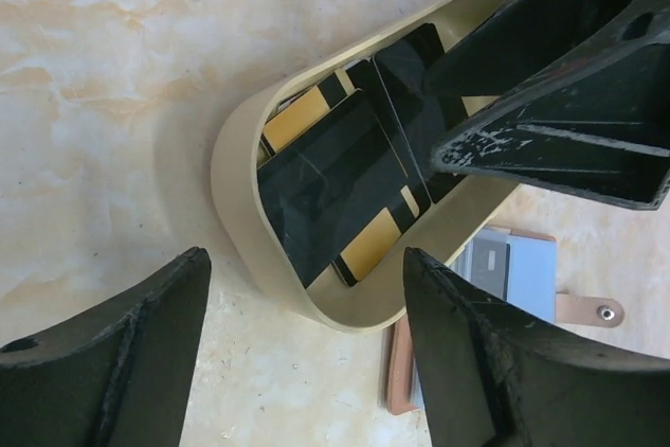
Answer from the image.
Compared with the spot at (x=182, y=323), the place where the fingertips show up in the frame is higher.
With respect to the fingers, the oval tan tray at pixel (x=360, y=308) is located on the right.
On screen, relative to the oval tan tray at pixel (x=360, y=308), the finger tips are higher.
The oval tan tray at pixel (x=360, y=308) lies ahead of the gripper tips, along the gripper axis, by 0.007 m.
